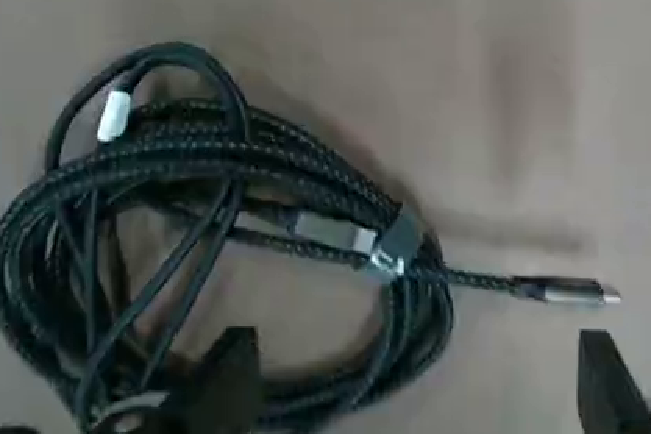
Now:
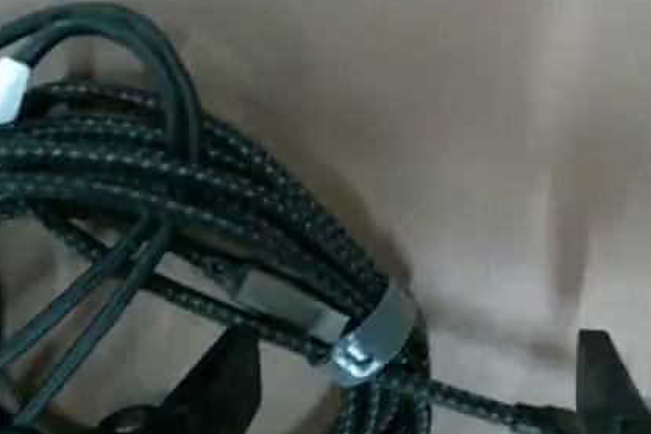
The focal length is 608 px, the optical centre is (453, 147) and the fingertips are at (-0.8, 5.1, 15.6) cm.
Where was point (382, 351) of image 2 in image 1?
[405, 251]
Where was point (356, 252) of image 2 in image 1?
[374, 188]
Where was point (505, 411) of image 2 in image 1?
[502, 281]
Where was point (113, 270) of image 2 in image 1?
[204, 232]
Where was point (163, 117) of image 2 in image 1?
[223, 114]
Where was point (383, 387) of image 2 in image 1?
[411, 278]
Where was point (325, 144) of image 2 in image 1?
[336, 111]
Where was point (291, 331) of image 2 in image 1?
[337, 249]
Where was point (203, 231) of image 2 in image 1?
[263, 192]
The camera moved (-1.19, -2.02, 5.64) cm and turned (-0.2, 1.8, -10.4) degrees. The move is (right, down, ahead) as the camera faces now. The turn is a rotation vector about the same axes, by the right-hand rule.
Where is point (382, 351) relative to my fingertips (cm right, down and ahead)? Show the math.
In image 1: (405, 251)
Lens distortion: small
With the camera's turn undone = (405, 251) rotated by (0.2, -1.8, 10.4) degrees = (368, 237)
Parallax in y = 237 - 351 = -114 px
Pixels from centre = 237 - 147 = 90 px
Depth = (focal length * move down - pixels from centre * move ahead) / parallax = (608 * (-2.02) - 90 * 5.64) / (-114) = (-1228.16 - 507.6) / (-114) = -1735.76 / (-114) = 15.2 cm
Right of the camera = (x - centre x) * depth / focal length = (382 - 453) * 15.2 / 608 = -1.8 cm
Down from the camera = (y - centre y) * depth / focal length = (351 - 147) * 15.2 / 608 = 5.1 cm
From the fingertips = (right, down, depth) - fingertips = (-1.8, 5.1, 15.2) - (-0.8, 5.1, 15.6) = (-1.0, 0.0, -0.4) cm
Between the fingers? yes
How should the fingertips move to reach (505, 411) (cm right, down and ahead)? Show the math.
In image 1: (502, 281)
Lens distortion: small
With the camera's turn undone = (502, 281) rotated by (0.2, -1.8, 10.4) degrees = (458, 284)
Parallax in y = 284 - 411 = -127 px
Pixels from centre = 284 - 147 = 137 px
Depth = (focal length * move down - pixels from centre * move ahead) / parallax = (608 * (-2.02) - 137 * 5.64) / (-127) = (-1228.16 - 772.68) / (-127) = -2000.84 / (-127) = 15.8 cm
Right of the camera = (x - centre x) * depth / focal length = (505 - 453) * 15.8 / 608 = 1.4 cm
Down from the camera = (y - centre y) * depth / focal length = (411 - 147) * 15.8 / 608 = 6.9 cm
From the fingertips = (right, down, depth) - fingertips = (1.4, 6.9, 15.8) - (-0.8, 5.1, 15.6) = (2.2, 1.8, 0.2) cm
Between the fingers? no
